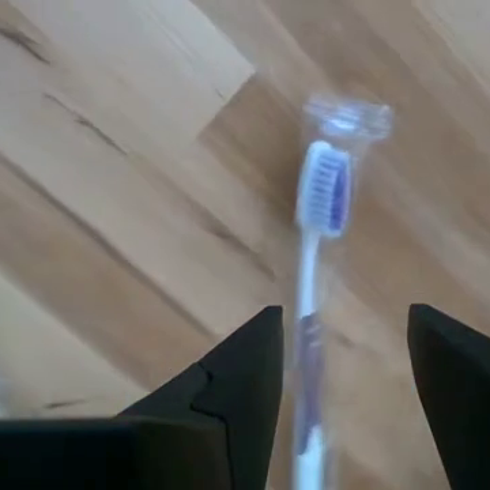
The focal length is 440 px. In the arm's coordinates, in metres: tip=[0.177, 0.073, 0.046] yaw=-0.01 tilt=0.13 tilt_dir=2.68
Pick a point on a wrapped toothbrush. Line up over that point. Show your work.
Wrapped toothbrush: pixel (313, 259)
Where the gripper would land: (357, 240)
Offset right in the image ≈ -0.017 m
Offset up in the image ≈ -0.008 m
Image right, in the arm's axes = (cos(yaw), sin(yaw)) = (cos(-0.01), sin(-0.01)) = (1.000, -0.010)
Image up, in the arm's axes = (-sin(yaw), cos(yaw)) = (0.010, 1.000)
Move = offset right × image right + offset up × image up = -0.017 × (1.000, -0.010) + (-0.008) × (0.010, 1.000) = (-0.017, -0.008) m
Target = tip + move = (0.177, 0.073) + (-0.017, -0.008) = (0.160, 0.065) m
Length of the move = √((-0.017)² + (-0.008)²) = 0.019 m
Lined up before moving (within 0.02 m)? 0.019 < 0.02, so yes
